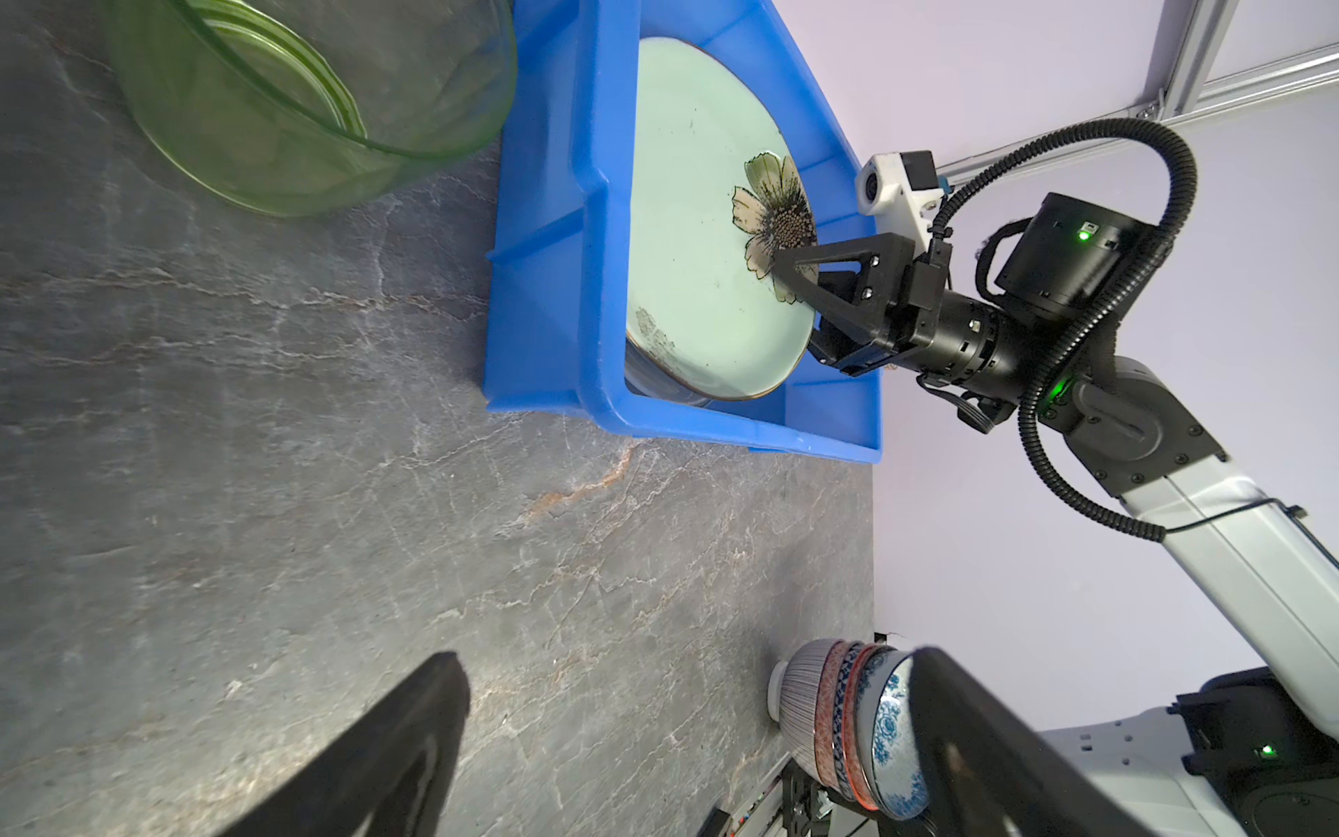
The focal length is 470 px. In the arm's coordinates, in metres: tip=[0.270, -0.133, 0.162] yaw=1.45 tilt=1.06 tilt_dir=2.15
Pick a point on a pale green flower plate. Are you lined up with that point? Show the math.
Pale green flower plate: at (718, 326)
Spot straight below the gripper: (357, 586)
Error right in the picture: about 0.170 m
Error up in the picture: about 0.126 m
Picture right, in the arm's axes = (cos(yaw), sin(yaw)) = (cos(1.45), sin(1.45)) = (0.121, 0.993)
Picture up, in the arm's axes = (-sin(yaw), cos(yaw)) = (-0.993, 0.121)
Move = error right * picture right + error up * picture up = 0.170 * (0.121, 0.993) + 0.126 * (-0.993, 0.121) = (-0.105, 0.184) m
Goal = tip + move = (0.270, -0.133) + (-0.105, 0.184) = (0.165, 0.051) m
Distance to move = sqrt((-0.105)^2 + 0.184^2) = 0.212 m
Lined up (within 0.02 m)? 0.212 >= 0.02, so no
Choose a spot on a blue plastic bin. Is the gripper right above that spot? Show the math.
Blue plastic bin: at (583, 187)
Spot straight below the gripper: (357, 586)
Error right in the picture: about 0.025 m
Error up in the picture: about 0.132 m
Picture right, in the arm's axes = (cos(yaw), sin(yaw)) = (cos(1.45), sin(1.45)) = (0.121, 0.993)
Picture up, in the arm's axes = (-sin(yaw), cos(yaw)) = (-0.993, 0.121)
Move = error right * picture right + error up * picture up = 0.025 * (0.121, 0.993) + 0.132 * (-0.993, 0.121) = (-0.128, 0.041) m
Goal = tip + move = (0.270, -0.133) + (-0.128, 0.041) = (0.142, -0.092) m
Distance to move = sqrt((-0.128)^2 + 0.041^2) = 0.134 m
Lined up (within 0.02 m)? 0.134 >= 0.02, so no
